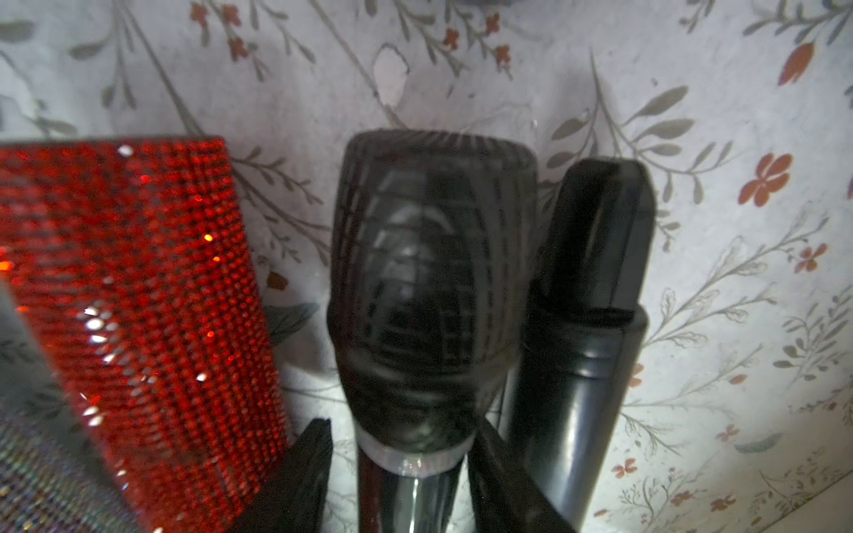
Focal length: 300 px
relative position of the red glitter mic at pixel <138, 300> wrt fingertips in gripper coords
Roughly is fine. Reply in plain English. Move the gripper 52 mm left, 56 mm up and 13 mm back.
